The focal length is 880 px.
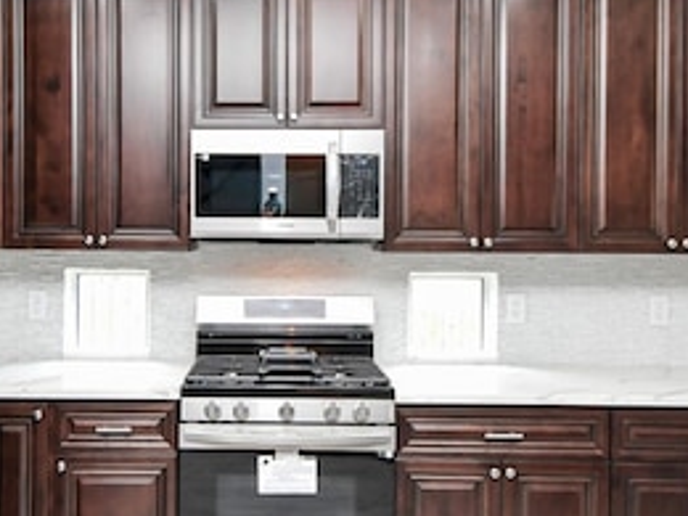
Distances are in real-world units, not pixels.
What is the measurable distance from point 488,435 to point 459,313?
0.73 meters

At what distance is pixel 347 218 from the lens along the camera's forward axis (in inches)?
131

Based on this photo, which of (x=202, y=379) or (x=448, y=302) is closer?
(x=202, y=379)

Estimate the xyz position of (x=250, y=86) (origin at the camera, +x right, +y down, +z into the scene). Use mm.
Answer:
(-367, -661, 3359)

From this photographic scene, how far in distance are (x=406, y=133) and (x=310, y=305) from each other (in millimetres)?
821

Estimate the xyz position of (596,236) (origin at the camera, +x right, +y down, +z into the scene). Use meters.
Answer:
(0.94, -0.08, 3.45)

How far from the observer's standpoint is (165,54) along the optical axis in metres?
3.33

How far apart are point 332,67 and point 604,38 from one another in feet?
3.34

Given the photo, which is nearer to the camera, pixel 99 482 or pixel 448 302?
pixel 99 482

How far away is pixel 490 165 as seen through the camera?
11.2 ft

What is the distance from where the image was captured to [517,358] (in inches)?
150

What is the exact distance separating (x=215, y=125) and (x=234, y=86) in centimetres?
17

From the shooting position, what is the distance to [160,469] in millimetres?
3074

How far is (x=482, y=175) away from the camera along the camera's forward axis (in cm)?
342

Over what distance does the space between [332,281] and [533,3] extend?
4.40 ft

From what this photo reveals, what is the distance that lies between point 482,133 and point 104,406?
1.72m

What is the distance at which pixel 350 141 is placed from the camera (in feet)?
10.9

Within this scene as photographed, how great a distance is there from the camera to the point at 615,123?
3.42 metres

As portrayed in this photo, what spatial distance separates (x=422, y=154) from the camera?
3.40m

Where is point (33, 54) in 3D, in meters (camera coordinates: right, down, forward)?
(-1.20, -0.79, 3.29)
